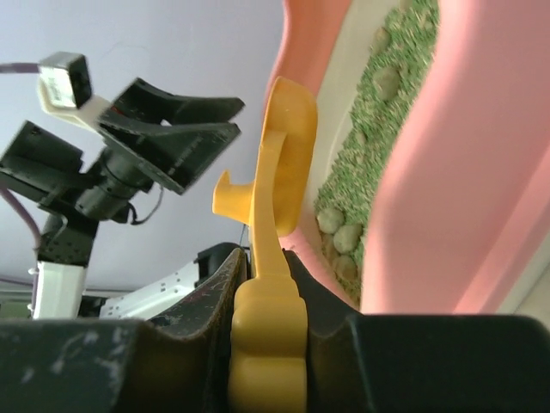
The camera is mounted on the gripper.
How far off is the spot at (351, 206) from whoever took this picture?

0.399 m.

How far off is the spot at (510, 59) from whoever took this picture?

0.134 m.

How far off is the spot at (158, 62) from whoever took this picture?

0.680 m.

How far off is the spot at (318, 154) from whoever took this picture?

0.417 m.

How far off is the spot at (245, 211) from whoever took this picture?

0.168 m.

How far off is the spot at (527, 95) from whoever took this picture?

0.140 m.

